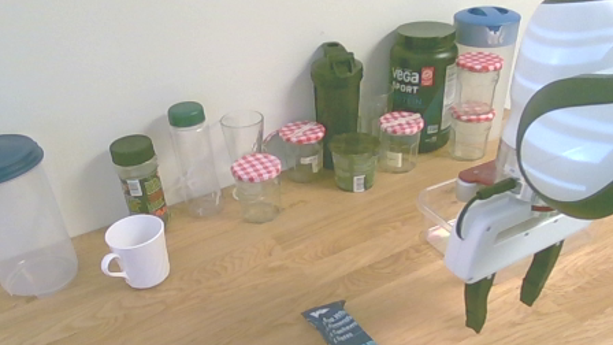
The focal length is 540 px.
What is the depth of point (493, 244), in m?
0.516
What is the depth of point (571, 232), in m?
0.585
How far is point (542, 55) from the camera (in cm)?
44.6
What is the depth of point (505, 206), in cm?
50.6
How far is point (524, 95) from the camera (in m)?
0.470
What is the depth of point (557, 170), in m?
0.370
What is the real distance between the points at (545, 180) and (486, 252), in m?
0.143
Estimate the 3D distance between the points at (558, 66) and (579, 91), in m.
0.100
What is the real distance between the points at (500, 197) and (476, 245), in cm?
5.2
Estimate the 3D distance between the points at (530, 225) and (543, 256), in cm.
8.8
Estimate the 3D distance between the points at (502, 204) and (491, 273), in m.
0.081
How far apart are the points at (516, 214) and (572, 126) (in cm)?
16.6
